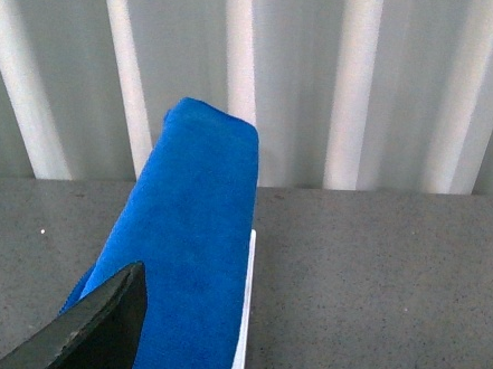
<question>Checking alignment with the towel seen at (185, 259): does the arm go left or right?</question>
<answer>left</answer>
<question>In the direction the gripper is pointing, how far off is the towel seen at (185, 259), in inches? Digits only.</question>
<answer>6.6</answer>
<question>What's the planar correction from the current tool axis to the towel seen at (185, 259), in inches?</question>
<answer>3.1 to the left; 5.1 down</answer>
